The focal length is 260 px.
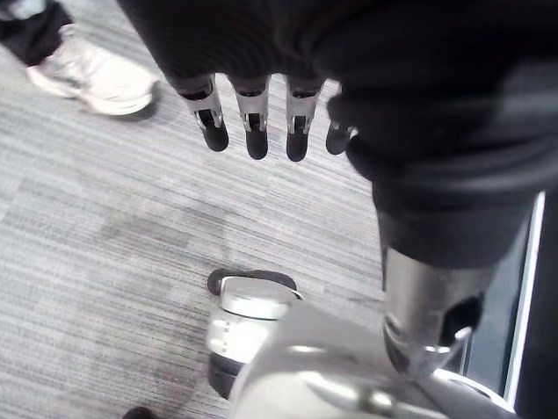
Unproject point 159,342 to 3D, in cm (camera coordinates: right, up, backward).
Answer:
(-24.0, -26.7, -53.6)

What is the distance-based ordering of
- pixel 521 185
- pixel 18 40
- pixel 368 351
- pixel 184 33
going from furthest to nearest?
pixel 18 40 > pixel 368 351 > pixel 184 33 > pixel 521 185

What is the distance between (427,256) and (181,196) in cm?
60.0

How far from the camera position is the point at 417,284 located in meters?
0.075

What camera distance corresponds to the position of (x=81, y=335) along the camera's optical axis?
0.519 metres

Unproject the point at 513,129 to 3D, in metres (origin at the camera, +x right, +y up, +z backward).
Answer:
(0.043, 0.015, -0.048)

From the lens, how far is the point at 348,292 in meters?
0.611

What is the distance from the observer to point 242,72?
0.091 meters

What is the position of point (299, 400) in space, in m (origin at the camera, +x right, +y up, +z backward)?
(0.012, -0.113, -0.154)

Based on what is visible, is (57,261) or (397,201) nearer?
(397,201)

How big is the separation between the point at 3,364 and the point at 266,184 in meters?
0.619

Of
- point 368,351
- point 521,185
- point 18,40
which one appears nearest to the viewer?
point 521,185

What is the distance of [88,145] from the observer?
601mm

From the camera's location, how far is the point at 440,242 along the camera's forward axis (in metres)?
0.065

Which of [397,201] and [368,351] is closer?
[397,201]

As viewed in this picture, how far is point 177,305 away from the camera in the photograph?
21.87 inches

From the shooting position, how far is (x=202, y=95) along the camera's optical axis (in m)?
0.128

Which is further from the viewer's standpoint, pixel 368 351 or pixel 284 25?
pixel 368 351

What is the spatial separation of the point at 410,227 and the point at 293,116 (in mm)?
110

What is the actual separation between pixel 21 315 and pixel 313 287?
0.580 meters

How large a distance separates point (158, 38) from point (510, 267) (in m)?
0.734

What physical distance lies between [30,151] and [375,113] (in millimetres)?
761

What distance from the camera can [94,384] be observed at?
504 millimetres
